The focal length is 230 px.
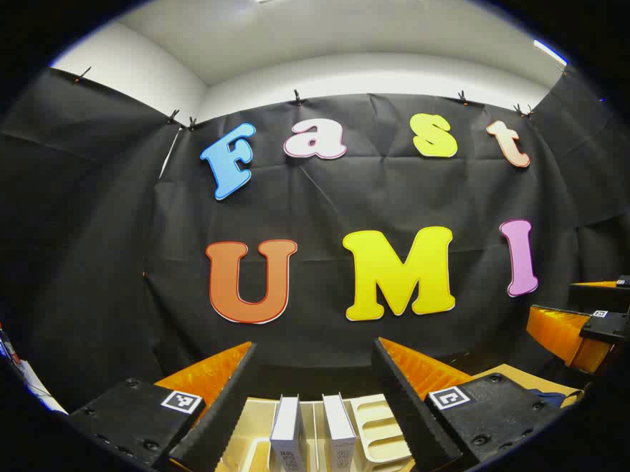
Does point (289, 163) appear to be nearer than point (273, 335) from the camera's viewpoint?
No

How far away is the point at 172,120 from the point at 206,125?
233 mm

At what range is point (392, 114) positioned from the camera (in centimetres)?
75.2

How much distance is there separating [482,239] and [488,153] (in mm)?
388

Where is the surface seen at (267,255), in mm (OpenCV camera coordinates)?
(-142, 65, 667)

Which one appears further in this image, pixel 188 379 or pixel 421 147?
pixel 421 147

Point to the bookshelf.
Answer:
(379,434)

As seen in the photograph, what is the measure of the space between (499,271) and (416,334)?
14.01 inches

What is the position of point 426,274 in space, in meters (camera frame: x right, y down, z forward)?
(0.320, 0.123, 0.589)

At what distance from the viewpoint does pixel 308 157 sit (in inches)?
29.61

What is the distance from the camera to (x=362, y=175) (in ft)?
2.282

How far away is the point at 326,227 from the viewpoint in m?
0.663

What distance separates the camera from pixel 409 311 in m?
0.579

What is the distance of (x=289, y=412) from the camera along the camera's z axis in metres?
0.230

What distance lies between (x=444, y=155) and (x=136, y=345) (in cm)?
135.7

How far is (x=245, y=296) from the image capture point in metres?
0.645

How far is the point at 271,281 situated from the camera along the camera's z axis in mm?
644

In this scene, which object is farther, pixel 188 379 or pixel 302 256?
pixel 302 256
